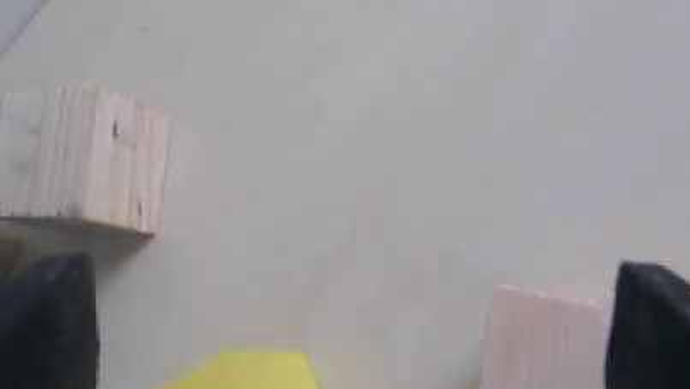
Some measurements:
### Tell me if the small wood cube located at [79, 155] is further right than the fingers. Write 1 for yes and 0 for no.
0

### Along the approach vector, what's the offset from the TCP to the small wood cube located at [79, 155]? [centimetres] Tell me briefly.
Roughly 18.9 centimeters.

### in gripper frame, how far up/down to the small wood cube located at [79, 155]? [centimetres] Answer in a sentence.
The gripper should go 6.1 centimeters down.

